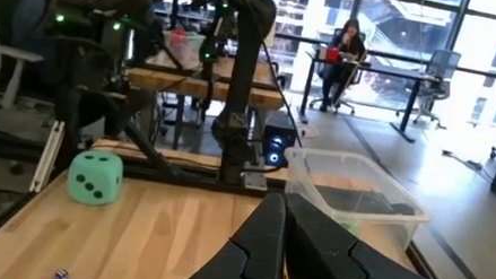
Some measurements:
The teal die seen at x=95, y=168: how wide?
Close to 9.4 cm.
